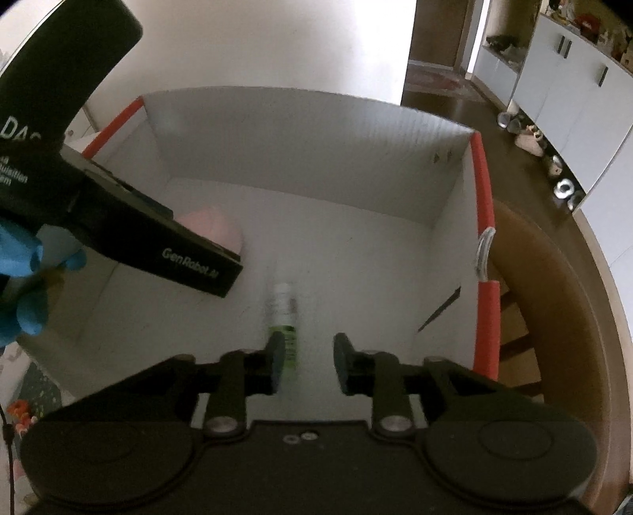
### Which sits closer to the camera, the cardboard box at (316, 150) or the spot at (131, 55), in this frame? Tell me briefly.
The cardboard box at (316, 150), it seems.

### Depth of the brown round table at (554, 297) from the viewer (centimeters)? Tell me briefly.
Approximately 20.2 cm.

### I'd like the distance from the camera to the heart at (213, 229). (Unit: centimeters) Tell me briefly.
Roughly 22.4 cm.

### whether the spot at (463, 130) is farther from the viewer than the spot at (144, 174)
no

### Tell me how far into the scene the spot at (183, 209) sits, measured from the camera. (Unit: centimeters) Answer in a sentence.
The spot at (183, 209) sits about 26.3 cm away.

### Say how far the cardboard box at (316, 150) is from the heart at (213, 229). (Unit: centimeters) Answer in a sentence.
I get 10.2 cm.

